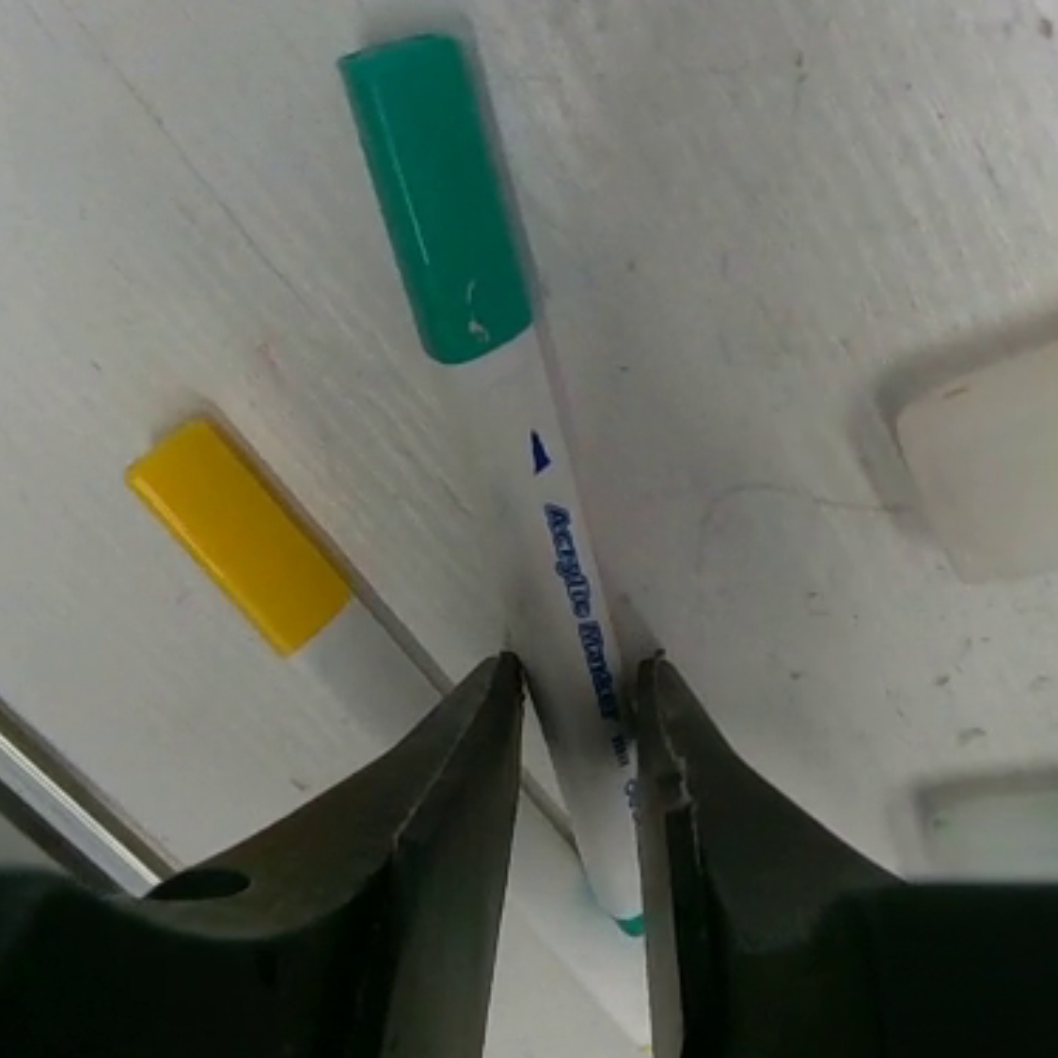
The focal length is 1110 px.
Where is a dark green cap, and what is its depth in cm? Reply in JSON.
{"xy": [410, 88], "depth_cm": 10.4}
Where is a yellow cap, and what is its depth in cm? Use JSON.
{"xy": [204, 489], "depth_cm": 13.8}
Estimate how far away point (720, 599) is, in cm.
13.9
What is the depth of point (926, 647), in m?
0.137
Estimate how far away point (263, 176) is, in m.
0.120
